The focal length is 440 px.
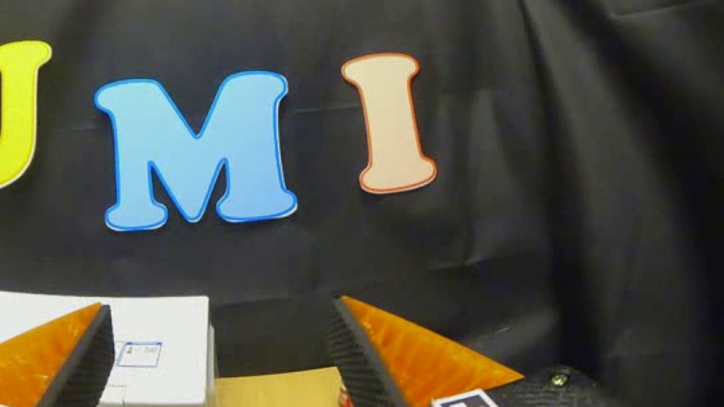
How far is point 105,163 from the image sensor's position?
24.95 inches

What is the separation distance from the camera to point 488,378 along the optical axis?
0.11m

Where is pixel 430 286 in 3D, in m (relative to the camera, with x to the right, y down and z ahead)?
(0.151, 0.197, 0.880)

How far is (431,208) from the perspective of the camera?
0.86m

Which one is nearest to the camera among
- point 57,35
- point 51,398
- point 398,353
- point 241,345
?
point 51,398

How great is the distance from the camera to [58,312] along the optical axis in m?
0.48

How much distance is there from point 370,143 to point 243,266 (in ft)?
1.13

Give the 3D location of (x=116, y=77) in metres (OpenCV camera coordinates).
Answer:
(-0.419, -0.244, 0.621)

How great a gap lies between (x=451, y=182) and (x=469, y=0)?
1.518 ft

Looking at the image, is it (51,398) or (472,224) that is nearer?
(51,398)

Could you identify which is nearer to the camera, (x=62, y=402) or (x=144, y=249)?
(x=62, y=402)

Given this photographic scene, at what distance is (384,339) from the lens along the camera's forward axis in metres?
0.14

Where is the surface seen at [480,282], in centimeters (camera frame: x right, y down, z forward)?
(27.1, 20.2, 91.7)

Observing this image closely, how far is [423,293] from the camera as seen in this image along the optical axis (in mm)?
876

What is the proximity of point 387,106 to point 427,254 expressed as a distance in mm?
341

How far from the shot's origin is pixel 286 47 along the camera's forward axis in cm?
73.2

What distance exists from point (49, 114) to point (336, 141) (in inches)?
20.83

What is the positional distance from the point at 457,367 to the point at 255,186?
0.67 m

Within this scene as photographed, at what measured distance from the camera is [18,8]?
1.682 ft

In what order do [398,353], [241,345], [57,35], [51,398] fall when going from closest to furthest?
[51,398], [398,353], [57,35], [241,345]

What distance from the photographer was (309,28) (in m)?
0.74

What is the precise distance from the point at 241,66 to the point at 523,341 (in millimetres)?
907

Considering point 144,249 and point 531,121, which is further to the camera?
point 531,121
